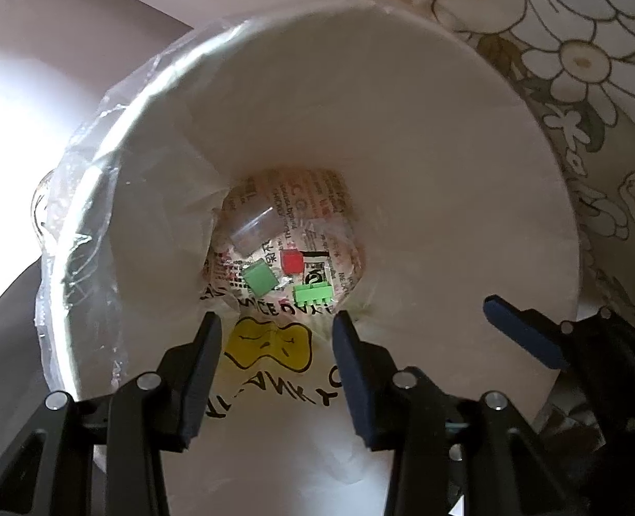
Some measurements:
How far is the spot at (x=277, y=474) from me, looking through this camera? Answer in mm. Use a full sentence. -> From the lens, the spot at (x=277, y=474) is about 158 mm away.
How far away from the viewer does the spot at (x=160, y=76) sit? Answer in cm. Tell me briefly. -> The spot at (x=160, y=76) is at a depth of 6.9 cm.
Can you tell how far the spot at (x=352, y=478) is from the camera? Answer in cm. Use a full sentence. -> Looking through the camera, the spot at (x=352, y=478) is about 16.6 cm away.
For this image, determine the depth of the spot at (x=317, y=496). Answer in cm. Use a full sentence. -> The z-distance from the camera to the spot at (x=317, y=496) is 14.9 cm.
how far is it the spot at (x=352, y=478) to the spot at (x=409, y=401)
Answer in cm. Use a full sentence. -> A straight line from the spot at (x=352, y=478) to the spot at (x=409, y=401) would be 14.0 cm long.
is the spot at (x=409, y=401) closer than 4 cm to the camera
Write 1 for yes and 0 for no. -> 0
